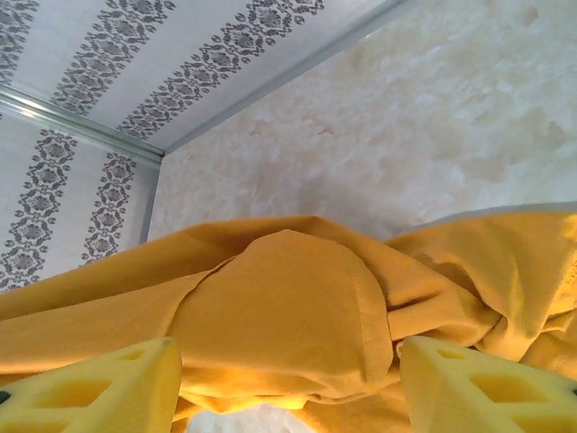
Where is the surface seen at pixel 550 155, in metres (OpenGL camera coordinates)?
(0.197, 0.049, -0.264)

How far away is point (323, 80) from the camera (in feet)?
1.569

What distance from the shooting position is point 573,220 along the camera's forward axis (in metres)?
0.233

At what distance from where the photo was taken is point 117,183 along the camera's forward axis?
0.828 m

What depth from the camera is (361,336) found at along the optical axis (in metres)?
0.238

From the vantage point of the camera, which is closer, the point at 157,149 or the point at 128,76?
the point at 128,76

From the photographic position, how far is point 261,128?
55.8 cm

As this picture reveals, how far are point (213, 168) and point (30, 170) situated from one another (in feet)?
1.286

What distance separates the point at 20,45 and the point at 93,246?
0.397 metres

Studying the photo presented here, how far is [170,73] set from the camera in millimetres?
612

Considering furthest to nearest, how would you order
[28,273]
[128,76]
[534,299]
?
[28,273] → [128,76] → [534,299]

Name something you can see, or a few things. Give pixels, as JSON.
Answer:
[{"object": "t-shirt", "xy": [280, 308]}]

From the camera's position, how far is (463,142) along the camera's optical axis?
1.034ft

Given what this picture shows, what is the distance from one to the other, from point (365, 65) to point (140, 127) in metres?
0.560

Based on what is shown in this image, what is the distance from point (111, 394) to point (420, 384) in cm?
6.6

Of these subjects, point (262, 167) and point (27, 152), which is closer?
point (262, 167)

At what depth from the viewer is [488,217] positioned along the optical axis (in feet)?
0.897

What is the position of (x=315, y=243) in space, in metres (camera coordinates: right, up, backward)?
(0.020, -0.018, -0.275)
